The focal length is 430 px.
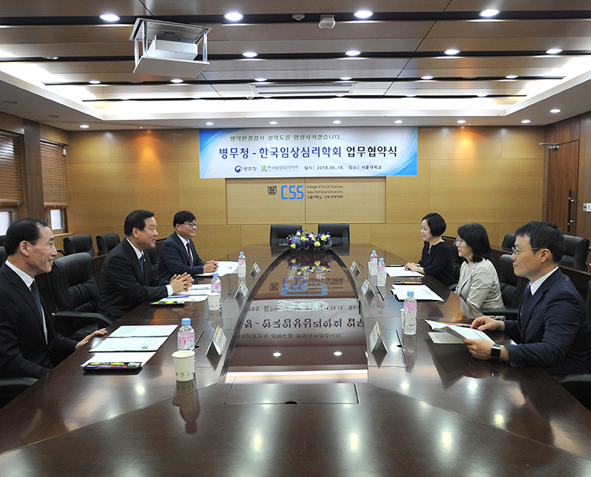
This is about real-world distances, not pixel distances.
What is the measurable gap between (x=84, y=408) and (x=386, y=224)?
6984mm

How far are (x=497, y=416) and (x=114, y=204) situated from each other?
788 cm

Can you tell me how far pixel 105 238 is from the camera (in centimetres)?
618

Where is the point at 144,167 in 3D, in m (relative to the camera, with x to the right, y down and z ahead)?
(-2.79, -1.31, 7.91)

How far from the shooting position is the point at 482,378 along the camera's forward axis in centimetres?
156

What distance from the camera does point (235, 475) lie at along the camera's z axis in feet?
3.37

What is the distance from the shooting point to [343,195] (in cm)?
790

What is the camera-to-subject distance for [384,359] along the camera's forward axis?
1.76 m

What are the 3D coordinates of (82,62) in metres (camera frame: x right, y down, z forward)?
(-2.25, -1.86, 4.51)

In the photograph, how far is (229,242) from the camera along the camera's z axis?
7996 mm

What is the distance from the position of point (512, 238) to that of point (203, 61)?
4270mm

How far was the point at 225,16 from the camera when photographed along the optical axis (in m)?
3.37

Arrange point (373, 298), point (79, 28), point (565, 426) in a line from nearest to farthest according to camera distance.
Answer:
point (565, 426)
point (373, 298)
point (79, 28)

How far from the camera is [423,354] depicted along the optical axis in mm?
1814

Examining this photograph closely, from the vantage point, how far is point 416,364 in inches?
67.1

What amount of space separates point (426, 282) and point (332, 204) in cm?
461

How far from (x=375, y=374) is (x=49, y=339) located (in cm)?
172

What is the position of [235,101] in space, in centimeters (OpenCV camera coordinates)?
(-94, -214, 666)

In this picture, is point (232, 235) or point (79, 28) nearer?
point (79, 28)

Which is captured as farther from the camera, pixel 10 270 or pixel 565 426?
pixel 10 270

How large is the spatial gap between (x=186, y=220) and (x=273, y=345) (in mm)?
2286

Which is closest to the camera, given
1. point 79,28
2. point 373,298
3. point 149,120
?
point 373,298

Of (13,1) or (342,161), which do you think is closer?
(13,1)
